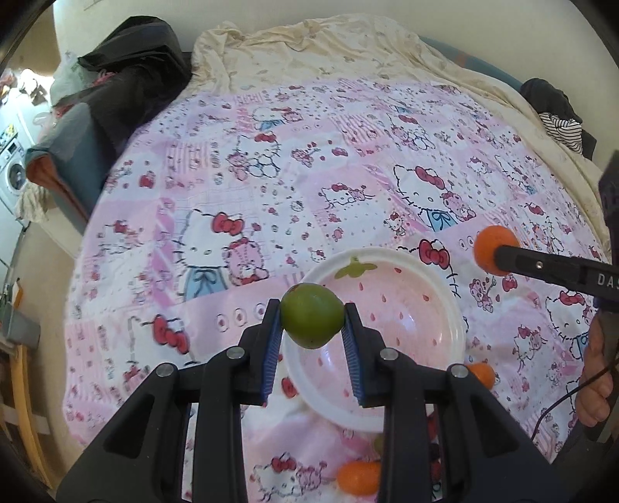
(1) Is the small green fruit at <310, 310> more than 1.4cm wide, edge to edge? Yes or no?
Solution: Yes
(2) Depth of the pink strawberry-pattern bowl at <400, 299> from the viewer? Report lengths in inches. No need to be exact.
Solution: About 10in
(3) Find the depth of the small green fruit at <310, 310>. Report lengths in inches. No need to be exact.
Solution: About 4in
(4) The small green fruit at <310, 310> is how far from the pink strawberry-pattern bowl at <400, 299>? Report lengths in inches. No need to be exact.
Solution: About 8in
